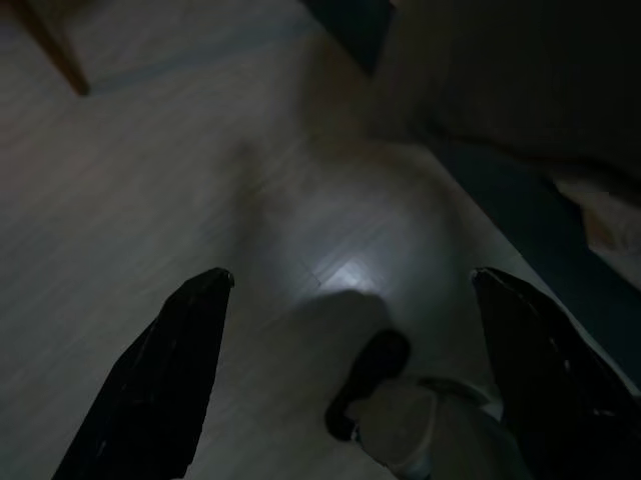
* **the floor at x=150, y=180 z distance from camera:** 68 centimeters
* **estimated 3D distance, point x=220, y=214 to the floor at x=150, y=180:** 13 centimeters
* **depth reading for point x=220, y=214:** 68 centimeters
* **camera range to point x=229, y=191:** 68 centimeters
* **closest to lens, point x=514, y=335 or point x=261, y=101:** point x=514, y=335
* **point x=455, y=187 depth value:** 67 centimeters
* **point x=157, y=145 distance from lens:** 68 centimeters
